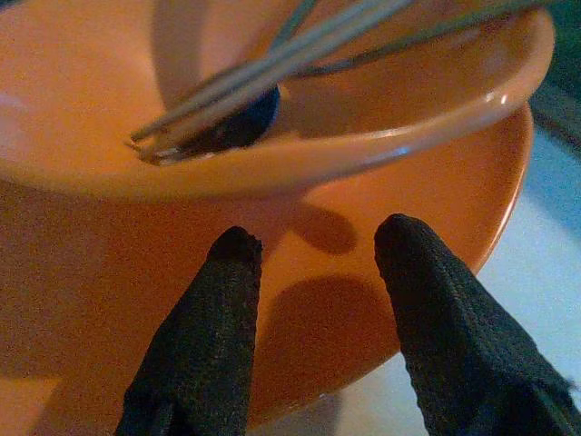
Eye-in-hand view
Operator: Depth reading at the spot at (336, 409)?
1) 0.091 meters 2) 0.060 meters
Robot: 1
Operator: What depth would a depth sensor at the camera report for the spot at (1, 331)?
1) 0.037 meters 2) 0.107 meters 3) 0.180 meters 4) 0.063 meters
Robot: 2
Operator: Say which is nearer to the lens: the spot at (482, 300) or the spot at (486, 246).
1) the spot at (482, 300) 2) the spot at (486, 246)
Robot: 1
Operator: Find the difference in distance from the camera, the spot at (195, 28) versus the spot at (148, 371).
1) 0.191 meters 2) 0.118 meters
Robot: 2
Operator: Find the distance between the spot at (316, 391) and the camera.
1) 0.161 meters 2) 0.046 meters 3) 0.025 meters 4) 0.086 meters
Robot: 4
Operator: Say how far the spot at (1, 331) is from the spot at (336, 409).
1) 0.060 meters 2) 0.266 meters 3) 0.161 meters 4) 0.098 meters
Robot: 4
